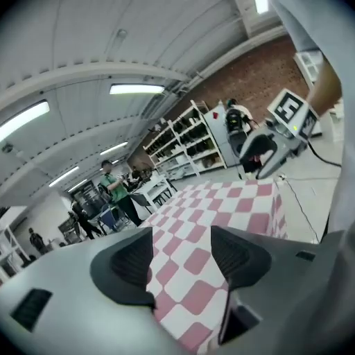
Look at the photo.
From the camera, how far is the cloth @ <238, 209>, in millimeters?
Around 370 millimeters.
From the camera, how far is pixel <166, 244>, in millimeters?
Around 409 millimeters.
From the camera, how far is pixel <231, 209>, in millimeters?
Around 389 millimeters.
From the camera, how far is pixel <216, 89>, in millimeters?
Around 2159 millimeters.
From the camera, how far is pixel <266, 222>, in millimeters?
Around 247 millimeters.
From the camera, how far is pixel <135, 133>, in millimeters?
Around 4527 millimeters.
